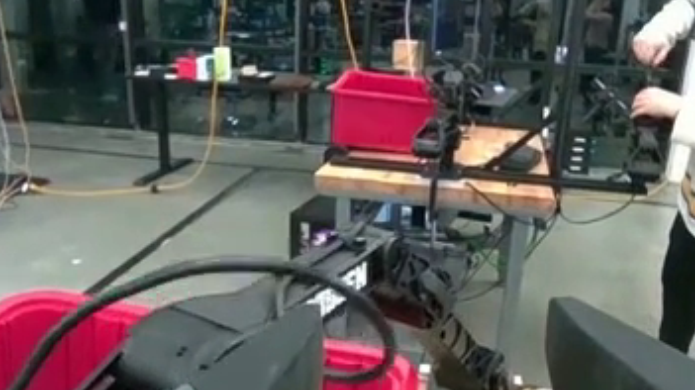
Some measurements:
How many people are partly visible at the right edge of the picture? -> One person is partly visible there.
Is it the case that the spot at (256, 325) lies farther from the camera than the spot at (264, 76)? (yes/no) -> No.
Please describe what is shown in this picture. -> The picture shows an indoor workspace with red bins, a wooden-topped workbench holding black equipment, orange cables, a person partly visible at the right, and dark glass panels in the background.
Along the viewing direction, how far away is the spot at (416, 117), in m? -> ~2.31 meters.
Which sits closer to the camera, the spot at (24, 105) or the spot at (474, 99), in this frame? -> The spot at (474, 99).
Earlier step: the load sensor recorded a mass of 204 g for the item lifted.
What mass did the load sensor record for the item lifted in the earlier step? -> 204 g
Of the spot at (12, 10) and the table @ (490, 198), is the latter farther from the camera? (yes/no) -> No.
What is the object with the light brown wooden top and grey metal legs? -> It is a workbench.
